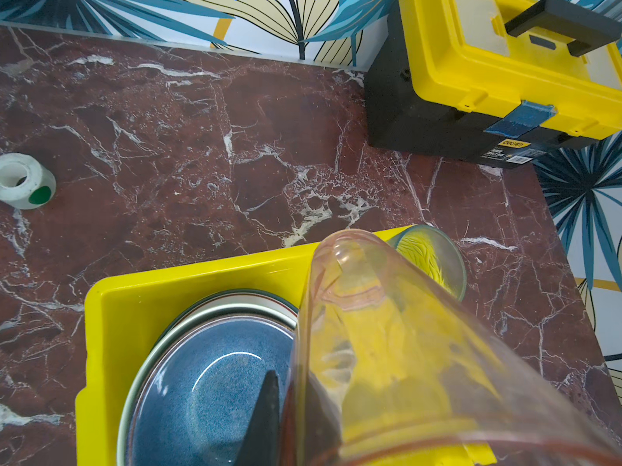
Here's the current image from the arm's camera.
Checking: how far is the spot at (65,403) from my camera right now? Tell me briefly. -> Roughly 25.0 cm from the viewpoint.
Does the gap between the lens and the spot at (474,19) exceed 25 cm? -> Yes
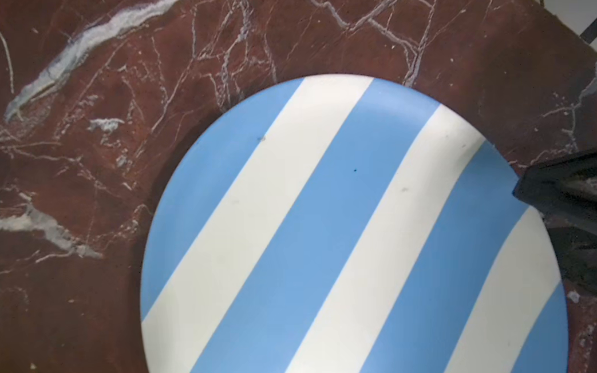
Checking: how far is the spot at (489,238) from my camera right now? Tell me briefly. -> Roughly 21.7 cm from the viewpoint.
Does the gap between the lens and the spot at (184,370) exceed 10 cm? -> Yes
